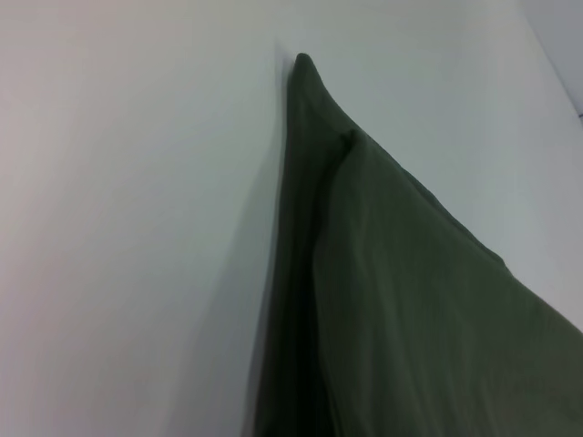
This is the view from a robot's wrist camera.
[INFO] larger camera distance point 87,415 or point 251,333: Point 251,333
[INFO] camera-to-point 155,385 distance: 6.4 inches
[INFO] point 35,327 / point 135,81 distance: 3.7 inches
